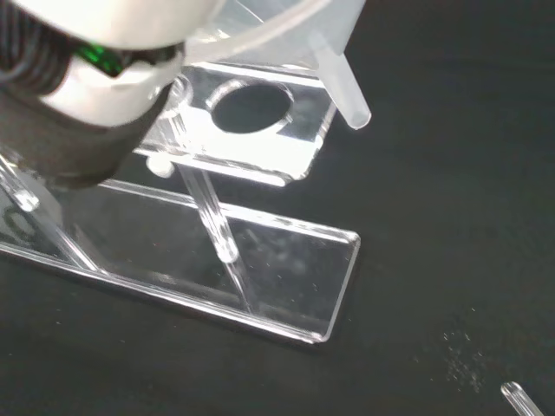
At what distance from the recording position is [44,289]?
454mm

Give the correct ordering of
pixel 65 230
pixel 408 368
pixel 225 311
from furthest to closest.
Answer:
pixel 65 230
pixel 225 311
pixel 408 368

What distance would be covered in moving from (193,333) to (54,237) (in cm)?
17.5

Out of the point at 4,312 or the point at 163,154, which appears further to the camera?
the point at 4,312

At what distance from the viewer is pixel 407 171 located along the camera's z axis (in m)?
0.470

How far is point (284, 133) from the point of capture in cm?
26.9

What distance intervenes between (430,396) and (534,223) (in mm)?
165

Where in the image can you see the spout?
(343,88)

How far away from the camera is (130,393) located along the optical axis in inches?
15.18

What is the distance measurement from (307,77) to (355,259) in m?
0.178

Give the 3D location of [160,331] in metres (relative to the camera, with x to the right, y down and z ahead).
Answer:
(-0.092, 0.095, 0.412)

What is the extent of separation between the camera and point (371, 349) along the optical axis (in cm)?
37.8

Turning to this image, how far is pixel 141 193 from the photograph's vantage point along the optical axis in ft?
1.644

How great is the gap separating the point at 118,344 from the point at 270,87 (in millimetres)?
241

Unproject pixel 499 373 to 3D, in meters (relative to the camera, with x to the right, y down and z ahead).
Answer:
(0.146, 0.109, 0.355)

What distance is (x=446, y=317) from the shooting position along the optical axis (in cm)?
38.4

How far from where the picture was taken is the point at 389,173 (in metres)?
0.471
